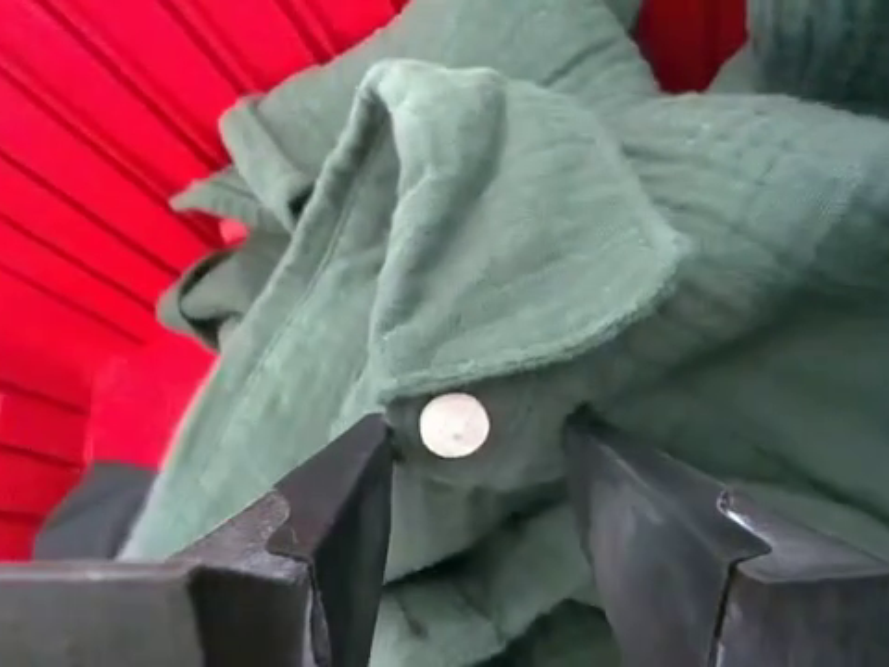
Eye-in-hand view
Question: how much the gripper must go left-right, up-down and front-back for touching the cloth at (706, 265)?
Answer: 1.2 in right, then 1.4 in up, then 0.6 in back.

Question: The pale round button — how much sideways and how much up or down to line up?
Answer: 0.2 in left, then 0.4 in up.

